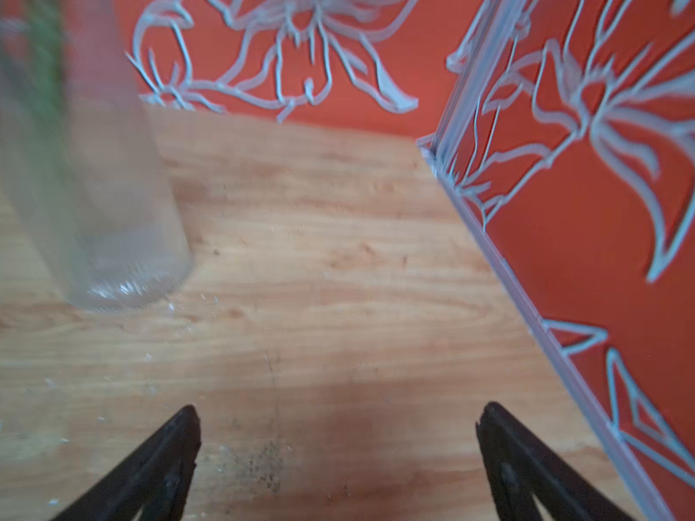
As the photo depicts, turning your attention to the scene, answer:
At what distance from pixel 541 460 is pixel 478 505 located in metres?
0.144

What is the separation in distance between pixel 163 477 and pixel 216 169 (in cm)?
32.2

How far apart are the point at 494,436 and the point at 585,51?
1.330 feet

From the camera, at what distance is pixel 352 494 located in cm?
16.8

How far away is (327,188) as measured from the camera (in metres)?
0.360

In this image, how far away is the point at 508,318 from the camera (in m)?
0.282

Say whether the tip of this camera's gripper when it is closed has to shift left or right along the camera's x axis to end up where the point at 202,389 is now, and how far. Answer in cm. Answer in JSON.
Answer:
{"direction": "left", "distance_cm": 8.9}

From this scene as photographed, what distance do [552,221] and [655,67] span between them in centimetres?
15.0

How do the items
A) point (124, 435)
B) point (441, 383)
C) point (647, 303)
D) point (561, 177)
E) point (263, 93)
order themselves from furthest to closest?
point (263, 93) → point (561, 177) → point (647, 303) → point (441, 383) → point (124, 435)

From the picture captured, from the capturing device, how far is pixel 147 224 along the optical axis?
0.620 feet

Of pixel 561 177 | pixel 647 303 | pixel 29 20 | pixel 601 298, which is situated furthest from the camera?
pixel 561 177

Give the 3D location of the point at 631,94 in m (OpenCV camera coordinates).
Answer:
(0.266, -0.146, 0.274)

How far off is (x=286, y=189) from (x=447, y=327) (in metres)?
0.223

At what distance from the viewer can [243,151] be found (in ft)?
1.235

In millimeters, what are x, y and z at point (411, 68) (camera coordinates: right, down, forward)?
(101, -286, 456)

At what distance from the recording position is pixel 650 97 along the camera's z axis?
26.0 cm

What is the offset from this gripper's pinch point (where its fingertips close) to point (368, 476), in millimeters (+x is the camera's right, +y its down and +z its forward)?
(15, 71, 79)

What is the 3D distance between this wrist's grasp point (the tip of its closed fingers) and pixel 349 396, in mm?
114

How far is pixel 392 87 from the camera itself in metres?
0.472

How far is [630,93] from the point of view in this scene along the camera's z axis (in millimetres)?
275

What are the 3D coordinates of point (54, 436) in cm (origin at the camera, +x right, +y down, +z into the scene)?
(-15.6, 8.8, 15.5)

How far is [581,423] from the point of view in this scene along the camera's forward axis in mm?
226

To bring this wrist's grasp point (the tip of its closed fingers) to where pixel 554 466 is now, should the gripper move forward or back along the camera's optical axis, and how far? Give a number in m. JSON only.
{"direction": "back", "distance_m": 0.027}

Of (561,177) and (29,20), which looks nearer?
(29,20)

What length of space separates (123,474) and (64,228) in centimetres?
16.2

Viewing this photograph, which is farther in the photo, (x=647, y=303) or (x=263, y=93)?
(x=263, y=93)

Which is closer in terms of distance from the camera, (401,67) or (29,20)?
(29,20)
